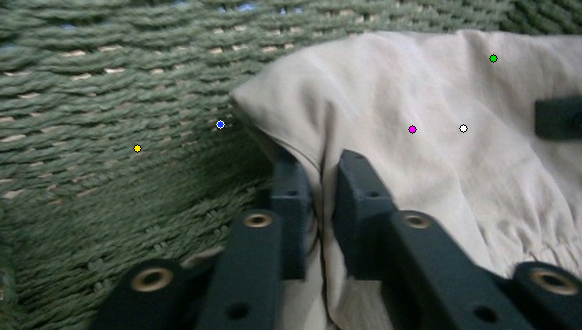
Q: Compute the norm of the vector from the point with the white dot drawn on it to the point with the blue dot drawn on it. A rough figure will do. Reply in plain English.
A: Approximately 16 centimeters.
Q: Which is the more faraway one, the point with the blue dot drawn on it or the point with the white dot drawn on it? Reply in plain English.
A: The point with the white dot drawn on it is further away.
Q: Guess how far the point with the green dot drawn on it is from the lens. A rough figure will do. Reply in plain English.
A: That's 20 centimeters.
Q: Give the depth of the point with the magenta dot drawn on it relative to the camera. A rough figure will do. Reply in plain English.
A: About 16 centimeters from the camera.
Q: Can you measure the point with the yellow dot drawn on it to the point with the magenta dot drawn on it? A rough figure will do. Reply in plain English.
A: ~14 centimeters
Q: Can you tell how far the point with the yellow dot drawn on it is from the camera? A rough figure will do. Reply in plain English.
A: Roughly 15 centimeters.
